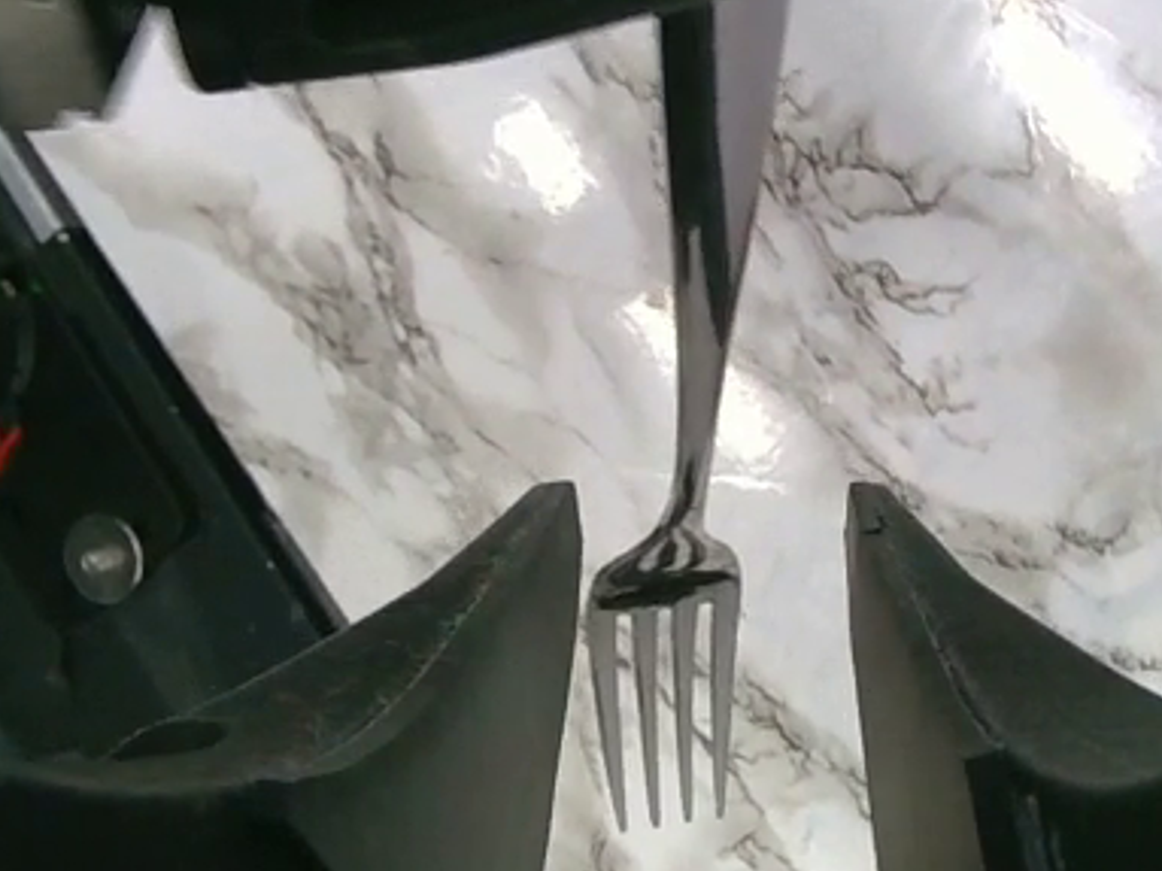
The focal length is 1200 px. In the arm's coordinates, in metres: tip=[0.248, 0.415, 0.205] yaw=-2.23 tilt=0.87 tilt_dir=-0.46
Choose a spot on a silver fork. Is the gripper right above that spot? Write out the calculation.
Silver fork: at (720, 47)
Spot straight below the gripper: (888, 410)
Offset right in the picture ≈ 0.007 m (measured parallel to the ground, though from here the point appears left of the landing spot)
Offset up in the picture ≈ 0.053 m
Picture right, in the arm's axes = (cos(yaw), sin(yaw)) = (cos(-2.23), sin(-2.23)) = (-0.612, -0.790)
Picture up, in the arm's axes = (-sin(yaw), cos(yaw)) = (0.790, -0.612)
Move = offset right * picture right + offset up * picture up = 0.007 * (-0.612, -0.790) + 0.053 * (0.790, -0.612) = (0.038, -0.038) m
Goal = tip + move = (0.248, 0.415) + (0.038, -0.038) = (0.286, 0.377) m
Length of the move = sqrt(0.038^2 + (-0.038)^2) = 0.054 m
Lined up (within 0.02 m)? 0.054 >= 0.02, so no
